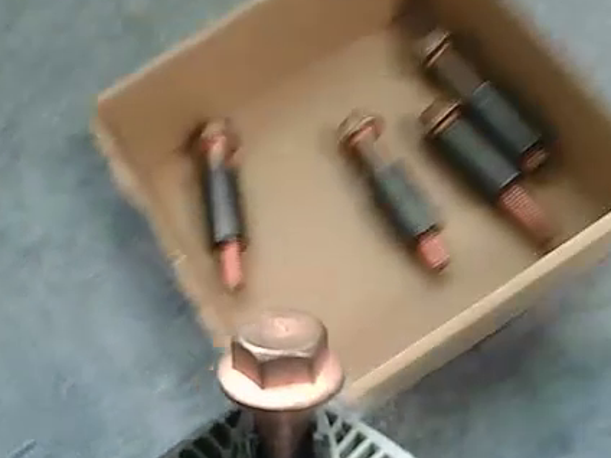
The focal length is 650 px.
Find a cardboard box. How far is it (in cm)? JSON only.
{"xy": [313, 51], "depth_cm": 28.2}
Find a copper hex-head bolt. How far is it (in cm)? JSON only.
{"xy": [399, 198], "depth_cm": 26.2}
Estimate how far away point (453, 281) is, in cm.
26.6
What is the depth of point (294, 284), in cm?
27.5
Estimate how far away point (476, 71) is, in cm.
27.5
